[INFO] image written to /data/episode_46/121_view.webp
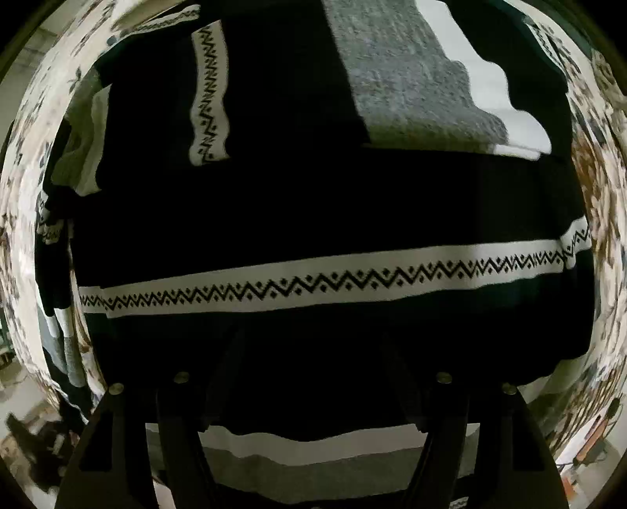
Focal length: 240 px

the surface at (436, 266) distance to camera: 9.8 centimeters.
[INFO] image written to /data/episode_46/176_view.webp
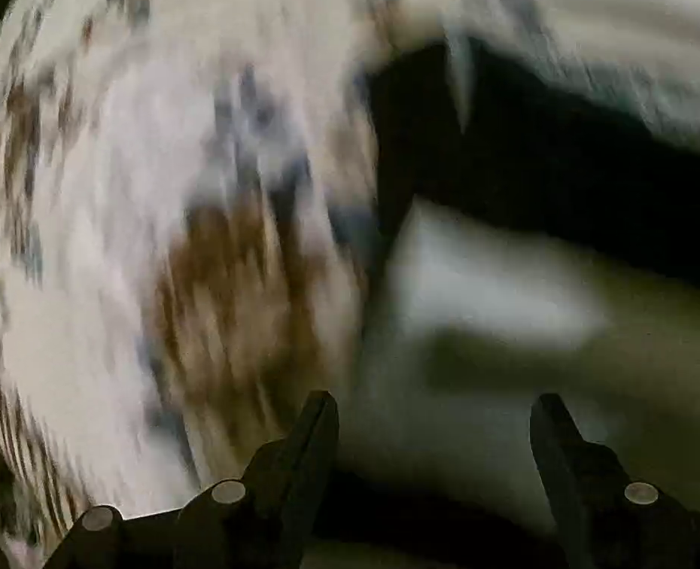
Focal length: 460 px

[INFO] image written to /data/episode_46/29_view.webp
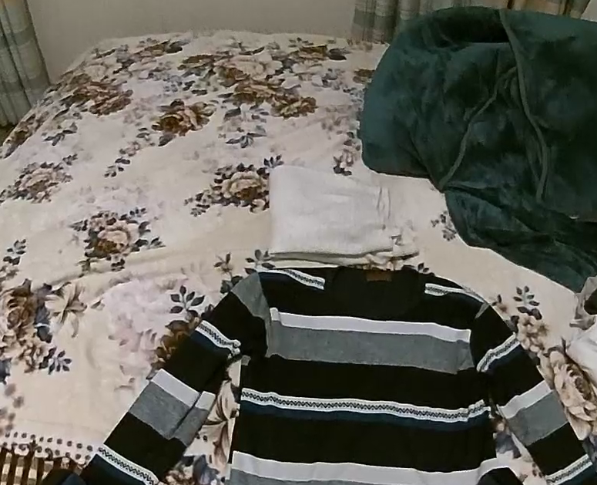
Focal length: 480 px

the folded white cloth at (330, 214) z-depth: 103.0 centimeters.
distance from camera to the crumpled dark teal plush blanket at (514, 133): 115.4 centimeters.
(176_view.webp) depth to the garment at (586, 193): 19.9 centimeters.
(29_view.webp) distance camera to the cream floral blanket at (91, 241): 103.2 centimeters.
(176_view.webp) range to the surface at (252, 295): 28.0 centimeters.
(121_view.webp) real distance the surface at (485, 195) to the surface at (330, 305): 9.0 centimeters.
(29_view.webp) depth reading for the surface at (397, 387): 78.8 centimeters.
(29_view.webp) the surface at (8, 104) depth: 240.1 centimeters.
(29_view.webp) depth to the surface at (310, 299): 91.4 centimeters.
